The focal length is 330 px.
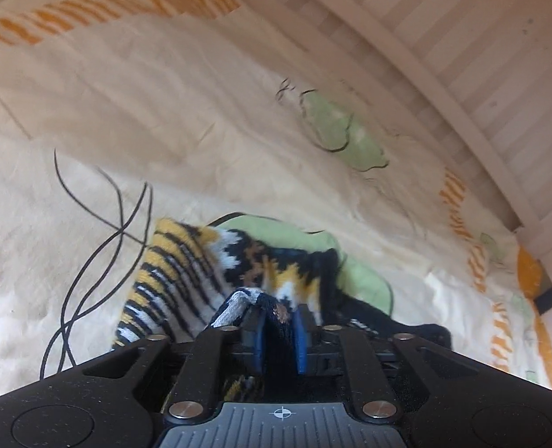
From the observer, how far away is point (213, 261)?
20.2 centimetres

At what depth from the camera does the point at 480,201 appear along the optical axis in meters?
0.894

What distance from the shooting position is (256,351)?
3.63 inches

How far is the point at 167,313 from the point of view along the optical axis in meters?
0.153

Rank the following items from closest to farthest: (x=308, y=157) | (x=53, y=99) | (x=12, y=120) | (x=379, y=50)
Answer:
(x=12, y=120) → (x=53, y=99) → (x=308, y=157) → (x=379, y=50)

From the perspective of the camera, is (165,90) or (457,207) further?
(457,207)

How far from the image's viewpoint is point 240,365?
0.296 ft

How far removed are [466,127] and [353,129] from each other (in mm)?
488

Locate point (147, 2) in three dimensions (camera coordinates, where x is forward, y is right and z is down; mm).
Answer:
(412, -209, -361)

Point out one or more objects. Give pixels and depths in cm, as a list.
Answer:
- knitted garment (198, 279): 18.0 cm
- bedsheet (66, 121): 19.9 cm

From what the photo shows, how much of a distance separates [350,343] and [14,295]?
150 mm

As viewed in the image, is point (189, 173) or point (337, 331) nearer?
point (337, 331)

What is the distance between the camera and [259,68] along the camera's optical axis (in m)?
0.528

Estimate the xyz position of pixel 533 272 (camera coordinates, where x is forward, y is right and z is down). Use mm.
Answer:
(870, 891, 157)

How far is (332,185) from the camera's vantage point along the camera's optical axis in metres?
0.388

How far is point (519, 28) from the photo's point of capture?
2.208 ft

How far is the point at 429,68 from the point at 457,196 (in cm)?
39.4

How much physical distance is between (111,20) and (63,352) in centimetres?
39.3
